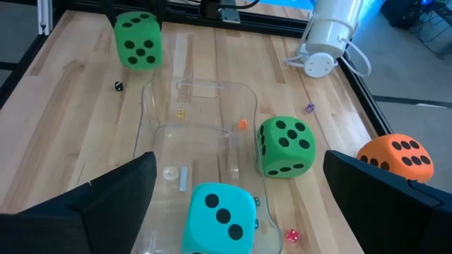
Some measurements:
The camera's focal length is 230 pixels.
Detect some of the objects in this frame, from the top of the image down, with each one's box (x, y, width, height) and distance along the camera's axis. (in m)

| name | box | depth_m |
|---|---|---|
| green foam die | [114, 11, 48, 59] | 0.404 |
| clear plastic tray | [132, 76, 150, 178] | 0.424 |
| small black die | [114, 81, 10, 10] | 0.440 |
| green foam die | [256, 116, 60, 63] | 0.343 |
| small orange die | [237, 119, 12, 10] | 0.450 |
| small blue die | [181, 183, 75, 71] | 0.260 |
| small red die | [286, 229, 13, 14] | 0.337 |

